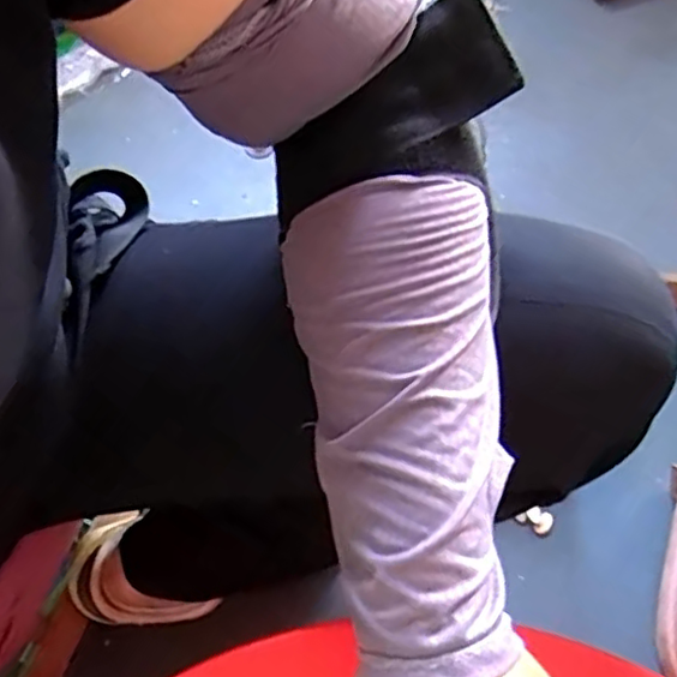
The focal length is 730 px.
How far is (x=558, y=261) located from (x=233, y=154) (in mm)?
644

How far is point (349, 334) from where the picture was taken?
0.292 metres

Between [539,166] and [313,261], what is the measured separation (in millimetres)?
756

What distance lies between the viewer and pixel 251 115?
0.306m

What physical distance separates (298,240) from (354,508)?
0.118m

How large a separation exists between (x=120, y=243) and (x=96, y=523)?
32.3 cm

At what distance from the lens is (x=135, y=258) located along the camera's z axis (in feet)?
1.414

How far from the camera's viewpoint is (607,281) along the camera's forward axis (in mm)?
362

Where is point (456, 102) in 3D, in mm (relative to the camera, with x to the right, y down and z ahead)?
(48, -96, 303)

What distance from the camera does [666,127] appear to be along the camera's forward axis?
92.6 centimetres

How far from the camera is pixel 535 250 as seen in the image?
0.383 metres

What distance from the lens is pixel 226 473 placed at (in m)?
0.439

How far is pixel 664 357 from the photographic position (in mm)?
359

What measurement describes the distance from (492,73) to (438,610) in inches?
8.32

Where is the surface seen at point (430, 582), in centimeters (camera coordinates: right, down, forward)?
(3.3, 8.8, 26.1)

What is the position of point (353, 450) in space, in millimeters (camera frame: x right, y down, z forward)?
(6, 44, 286)

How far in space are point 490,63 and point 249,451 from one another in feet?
0.813

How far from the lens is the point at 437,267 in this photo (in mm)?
291
